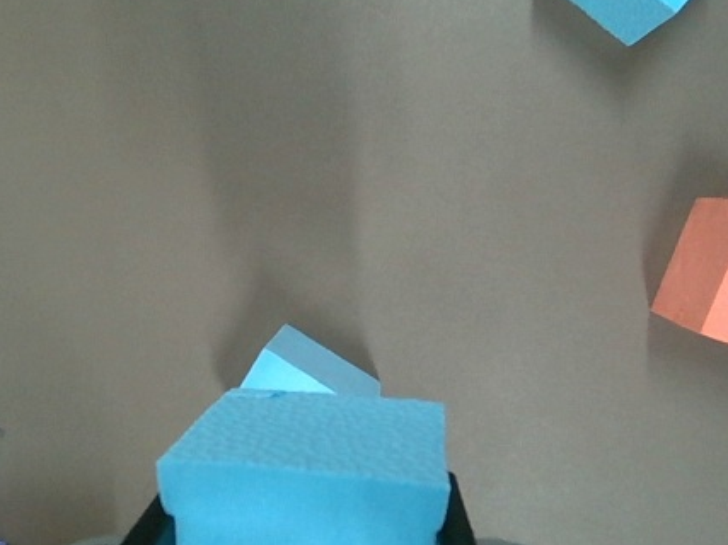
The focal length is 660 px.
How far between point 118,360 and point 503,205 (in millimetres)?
226

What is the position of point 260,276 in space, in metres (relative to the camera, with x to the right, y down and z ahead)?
(-0.056, 0.002, 0.355)

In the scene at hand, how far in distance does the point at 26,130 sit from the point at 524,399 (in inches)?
11.99

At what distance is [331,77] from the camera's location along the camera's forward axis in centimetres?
34.2

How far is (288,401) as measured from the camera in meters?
0.164

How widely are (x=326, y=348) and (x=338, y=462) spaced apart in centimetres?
22.8

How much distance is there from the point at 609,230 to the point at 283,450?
0.260 meters

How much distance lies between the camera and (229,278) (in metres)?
0.356

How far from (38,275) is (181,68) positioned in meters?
0.138

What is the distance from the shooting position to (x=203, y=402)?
0.365m

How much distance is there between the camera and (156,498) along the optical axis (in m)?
0.139

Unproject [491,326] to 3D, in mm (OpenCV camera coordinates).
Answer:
(68, 29, 352)

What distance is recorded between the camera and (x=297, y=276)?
0.354 m

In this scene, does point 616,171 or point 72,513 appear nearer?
point 616,171

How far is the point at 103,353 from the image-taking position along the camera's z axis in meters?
0.364

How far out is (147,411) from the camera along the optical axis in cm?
36.7

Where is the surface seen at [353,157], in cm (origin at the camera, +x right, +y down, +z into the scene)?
(-0.6, -6.0, 34.6)

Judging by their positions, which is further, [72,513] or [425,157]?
[72,513]

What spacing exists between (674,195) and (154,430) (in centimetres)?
30.6

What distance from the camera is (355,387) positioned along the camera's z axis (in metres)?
0.326
